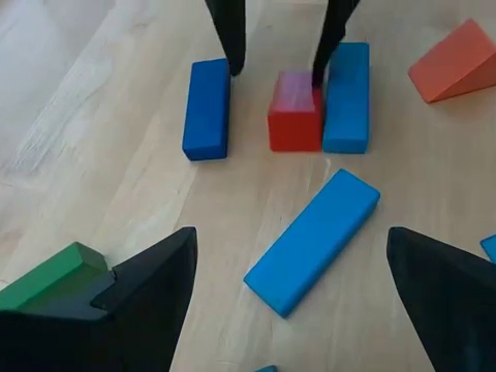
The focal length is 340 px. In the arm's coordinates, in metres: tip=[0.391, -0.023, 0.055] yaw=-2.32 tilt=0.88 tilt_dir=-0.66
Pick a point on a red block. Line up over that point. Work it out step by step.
Red block: at (296, 110)
Where the gripper would land: (293, 285)
Offset right in the picture ≈ 0.007 m
Offset up in the picture ≈ 0.090 m
Picture right, in the arm's axes = (cos(yaw), sin(yaw)) = (cos(-2.32), sin(-2.32)) = (-0.681, -0.732)
Picture up, in the arm's axes = (-sin(yaw), cos(yaw)) = (0.732, -0.681)
Move = offset right × picture right + offset up × picture up = 0.007 × (-0.681, -0.732) + 0.090 × (0.732, -0.681) = (0.061, -0.066) m
Goal = tip + move = (0.391, -0.023) + (0.061, -0.066) = (0.452, -0.089) m
Length of the move = √(0.061² + (-0.066)²) = 0.090 m
Lined up before moving (within 0.02 m)? 0.090 ≥ 0.02, so no
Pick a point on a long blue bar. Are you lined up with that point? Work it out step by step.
Long blue bar: at (312, 241)
Where the gripper would land: (293, 285)
Offset right in the picture ≈ 0.011 m
Offset up in the picture ≈ 0.019 m
Picture right, in the arm's axes = (cos(yaw), sin(yaw)) = (cos(-2.32), sin(-2.32)) = (-0.681, -0.732)
Picture up, in the arm's axes = (-sin(yaw), cos(yaw)) = (0.732, -0.681)
Move = offset right × picture right + offset up × picture up = 0.011 × (-0.681, -0.732) + 0.019 × (0.732, -0.681) = (0.006, -0.021) m
Goal = tip + move = (0.391, -0.023) + (0.006, -0.021) = (0.397, -0.044) m
Length of the move = √(0.006² + (-0.021)²) = 0.022 m
Lined up (within 0.02 m)? 0.022 ≥ 0.02, so no
